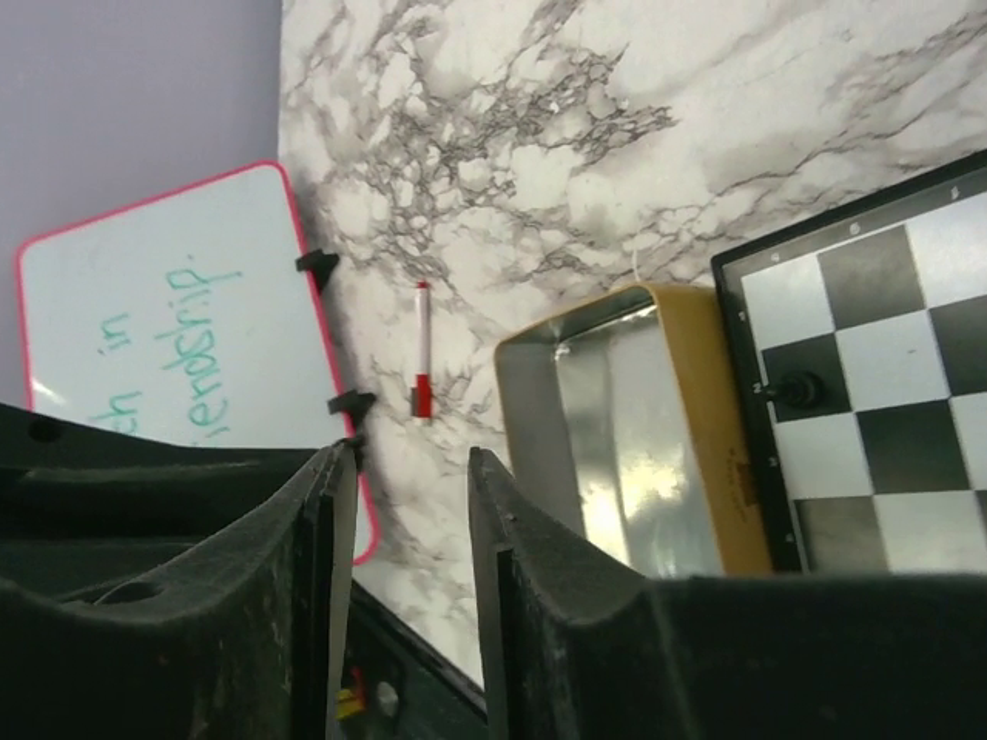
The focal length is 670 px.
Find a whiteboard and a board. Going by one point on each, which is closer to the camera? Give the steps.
Whiteboard: pixel (178, 355), depth ~ 63.6 cm
Board: pixel (904, 304), depth ~ 23.7 cm
Compare the depths: 23.7 < 63.6
Answer: board
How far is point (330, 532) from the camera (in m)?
0.108
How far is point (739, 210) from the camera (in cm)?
30.6
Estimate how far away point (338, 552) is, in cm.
11.7
